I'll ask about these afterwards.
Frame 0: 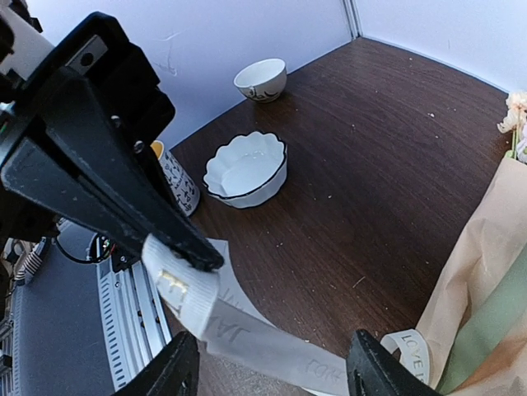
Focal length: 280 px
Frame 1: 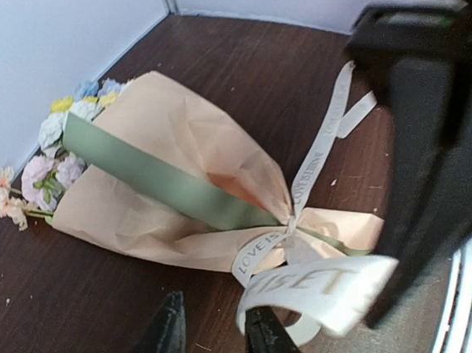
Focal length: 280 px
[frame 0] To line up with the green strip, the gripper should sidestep right.
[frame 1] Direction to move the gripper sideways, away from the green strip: right.
